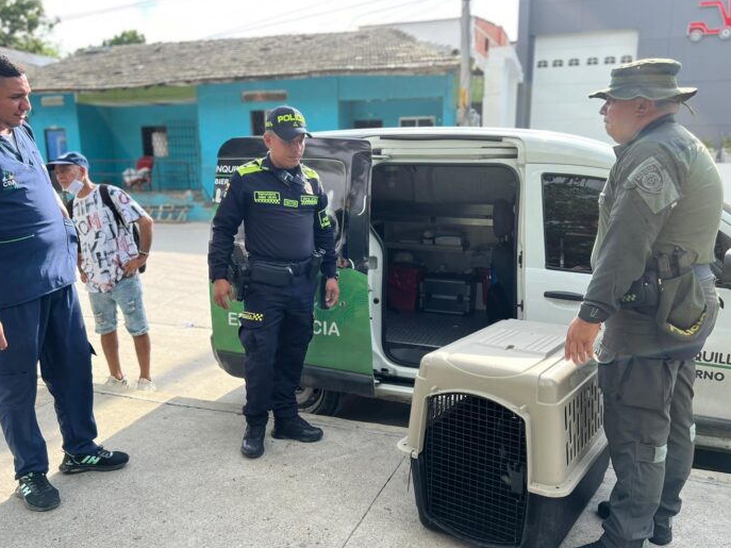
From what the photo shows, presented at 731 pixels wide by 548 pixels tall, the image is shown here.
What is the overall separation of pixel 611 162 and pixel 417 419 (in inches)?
68.9

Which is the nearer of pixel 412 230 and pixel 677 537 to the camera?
pixel 677 537

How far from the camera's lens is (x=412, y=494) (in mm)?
2964

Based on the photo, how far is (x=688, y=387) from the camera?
7.78ft

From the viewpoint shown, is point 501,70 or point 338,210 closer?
point 338,210

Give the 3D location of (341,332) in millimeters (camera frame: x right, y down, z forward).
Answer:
(-147, 353, 3646)

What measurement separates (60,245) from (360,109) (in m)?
14.3

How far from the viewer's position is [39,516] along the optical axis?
280cm

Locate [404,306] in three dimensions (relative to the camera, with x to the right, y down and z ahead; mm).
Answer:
(347, 291, 5338)

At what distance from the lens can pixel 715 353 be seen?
2975 millimetres

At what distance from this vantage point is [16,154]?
9.16 feet

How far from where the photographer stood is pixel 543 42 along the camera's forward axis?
77.3 feet

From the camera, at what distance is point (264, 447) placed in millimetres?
3430

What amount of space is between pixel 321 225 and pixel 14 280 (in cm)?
155

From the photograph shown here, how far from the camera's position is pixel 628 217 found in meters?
2.09

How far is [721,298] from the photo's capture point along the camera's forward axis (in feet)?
9.68

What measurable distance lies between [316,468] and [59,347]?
1454 millimetres

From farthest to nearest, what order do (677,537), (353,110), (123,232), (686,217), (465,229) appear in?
(353,110) → (465,229) → (123,232) → (677,537) → (686,217)

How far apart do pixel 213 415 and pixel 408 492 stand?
154 centimetres

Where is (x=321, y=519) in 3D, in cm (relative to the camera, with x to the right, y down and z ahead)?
(-20, 112, 275)

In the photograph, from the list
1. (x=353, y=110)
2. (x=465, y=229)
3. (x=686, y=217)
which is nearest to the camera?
(x=686, y=217)

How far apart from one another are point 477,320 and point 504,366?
8.73ft

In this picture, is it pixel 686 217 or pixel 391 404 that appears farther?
pixel 391 404
